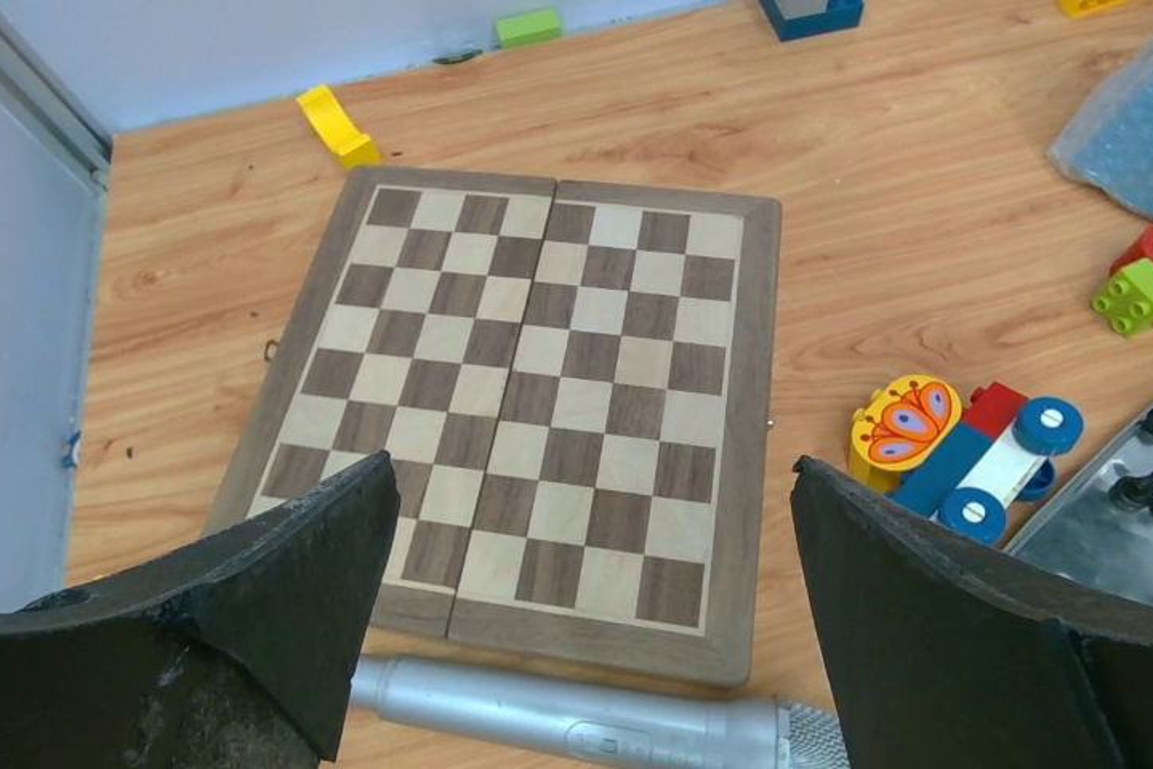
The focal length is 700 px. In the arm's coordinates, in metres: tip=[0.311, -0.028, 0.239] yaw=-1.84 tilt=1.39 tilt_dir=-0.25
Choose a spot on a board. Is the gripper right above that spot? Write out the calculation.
Board: pixel (529, 335)
Spot straight below the gripper: (635, 634)
Error right in the picture ≈ -0.059 m
Error up in the picture ≈ 0.165 m
Picture right, in the arm's axes = (cos(yaw), sin(yaw)) = (cos(-1.84), sin(-1.84)) = (-0.266, -0.964)
Picture up, in the arm's axes = (-sin(yaw), cos(yaw)) = (0.964, -0.266)
Move = error right * picture right + error up * picture up = -0.059 * (-0.266, -0.964) + 0.165 * (0.964, -0.266) = (0.175, 0.013) m
Target = tip + move = (0.311, -0.028) + (0.175, 0.013) = (0.486, -0.015) m
Distance to move = sqrt(0.175^2 + 0.013^2) = 0.175 m
Lined up (within 0.02 m)? 0.175 >= 0.02, so no
